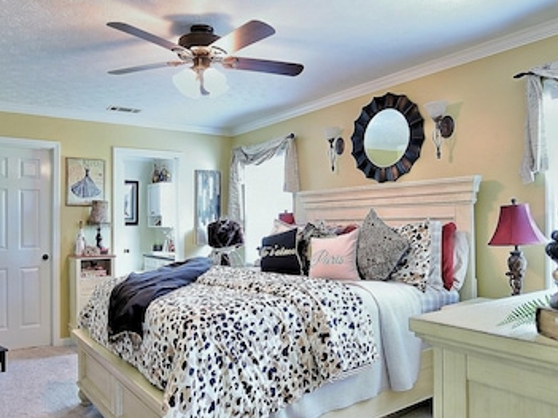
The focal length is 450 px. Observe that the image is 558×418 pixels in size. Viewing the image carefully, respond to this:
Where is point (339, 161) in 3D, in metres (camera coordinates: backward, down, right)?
(-4.40, -0.46, 0.56)

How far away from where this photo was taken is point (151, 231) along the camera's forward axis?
5.99 metres

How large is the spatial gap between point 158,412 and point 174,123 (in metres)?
3.88

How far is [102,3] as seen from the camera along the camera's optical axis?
2432 millimetres

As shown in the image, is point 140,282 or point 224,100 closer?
point 140,282

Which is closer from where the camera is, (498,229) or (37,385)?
(498,229)

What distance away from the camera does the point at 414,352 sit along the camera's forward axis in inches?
111

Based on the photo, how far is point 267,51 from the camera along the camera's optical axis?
3.23 meters

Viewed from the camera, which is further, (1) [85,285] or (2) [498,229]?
(1) [85,285]

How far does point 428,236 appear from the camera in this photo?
3182mm

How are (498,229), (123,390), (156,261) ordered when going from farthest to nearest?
(156,261), (498,229), (123,390)

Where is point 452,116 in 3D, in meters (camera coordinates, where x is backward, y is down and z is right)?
(-3.51, -0.69, 1.28)

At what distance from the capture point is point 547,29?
9.74ft

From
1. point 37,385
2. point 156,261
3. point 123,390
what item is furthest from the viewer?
point 156,261

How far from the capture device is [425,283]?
3.01 m

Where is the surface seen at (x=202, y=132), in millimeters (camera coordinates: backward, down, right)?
(-5613, -956, -980)

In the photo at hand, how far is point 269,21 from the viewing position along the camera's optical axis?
9.07 ft

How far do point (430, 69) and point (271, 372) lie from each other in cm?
269

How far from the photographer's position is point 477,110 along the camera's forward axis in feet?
11.1

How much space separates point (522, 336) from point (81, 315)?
3038 millimetres

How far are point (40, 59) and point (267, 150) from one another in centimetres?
256

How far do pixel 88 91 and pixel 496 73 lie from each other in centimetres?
333

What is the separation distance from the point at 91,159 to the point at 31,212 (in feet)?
2.73
